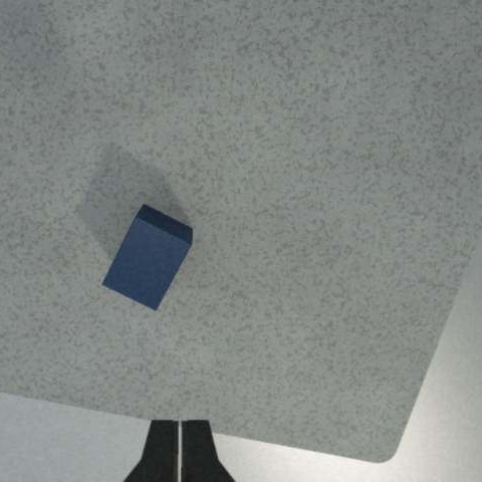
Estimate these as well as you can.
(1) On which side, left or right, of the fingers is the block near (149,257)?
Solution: left
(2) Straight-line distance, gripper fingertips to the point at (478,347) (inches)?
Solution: 9.2
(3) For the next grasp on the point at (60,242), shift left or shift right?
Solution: left
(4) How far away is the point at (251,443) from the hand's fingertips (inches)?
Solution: 7.0
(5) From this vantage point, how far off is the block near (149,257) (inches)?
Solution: 9.3
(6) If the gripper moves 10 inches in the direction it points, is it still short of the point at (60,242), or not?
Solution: no
